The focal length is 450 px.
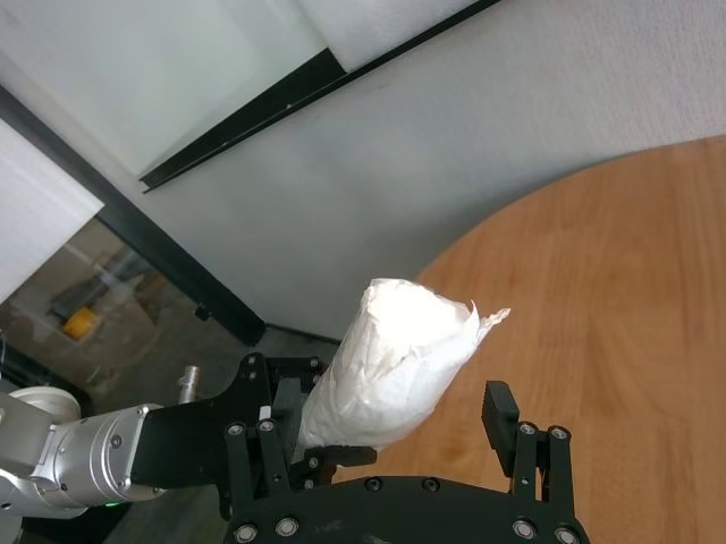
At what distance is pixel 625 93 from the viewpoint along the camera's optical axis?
502 mm

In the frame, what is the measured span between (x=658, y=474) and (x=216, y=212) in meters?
1.49

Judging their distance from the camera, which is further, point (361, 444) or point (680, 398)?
point (680, 398)

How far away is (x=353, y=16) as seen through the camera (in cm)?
59.1

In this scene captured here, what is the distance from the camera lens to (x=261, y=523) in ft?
0.34

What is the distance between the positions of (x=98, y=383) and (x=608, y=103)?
3903 mm

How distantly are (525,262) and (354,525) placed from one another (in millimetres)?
479

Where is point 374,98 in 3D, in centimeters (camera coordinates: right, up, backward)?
(1.9, 28.4, -71.8)

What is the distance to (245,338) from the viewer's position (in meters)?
2.44

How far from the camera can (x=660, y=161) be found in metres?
0.51

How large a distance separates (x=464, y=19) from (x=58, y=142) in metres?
1.89

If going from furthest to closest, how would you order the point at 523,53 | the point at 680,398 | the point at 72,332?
the point at 72,332
the point at 523,53
the point at 680,398

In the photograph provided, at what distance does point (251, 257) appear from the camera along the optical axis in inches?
69.17

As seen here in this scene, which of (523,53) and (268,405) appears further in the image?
(523,53)

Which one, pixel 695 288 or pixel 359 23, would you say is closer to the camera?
pixel 695 288

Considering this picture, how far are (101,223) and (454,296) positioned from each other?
190.7 centimetres

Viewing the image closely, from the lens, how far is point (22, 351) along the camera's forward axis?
126.97 inches

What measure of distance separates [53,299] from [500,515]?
4065mm

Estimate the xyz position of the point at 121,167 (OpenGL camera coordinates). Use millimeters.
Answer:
(-916, 409, -1688)

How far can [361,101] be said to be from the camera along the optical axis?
29.24 inches

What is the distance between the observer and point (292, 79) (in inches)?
30.36

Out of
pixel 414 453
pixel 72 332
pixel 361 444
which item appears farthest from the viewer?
pixel 72 332

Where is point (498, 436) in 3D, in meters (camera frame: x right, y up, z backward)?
(0.044, -0.052, -0.143)
